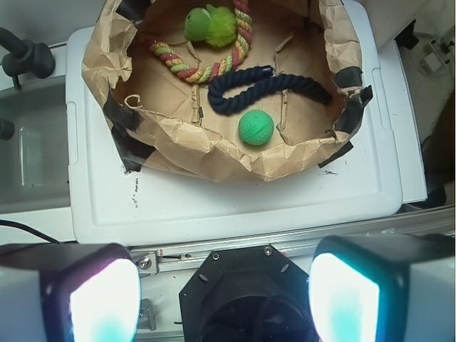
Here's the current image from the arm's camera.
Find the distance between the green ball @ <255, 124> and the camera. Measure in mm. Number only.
267
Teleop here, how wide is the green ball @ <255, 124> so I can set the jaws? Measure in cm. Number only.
4.0
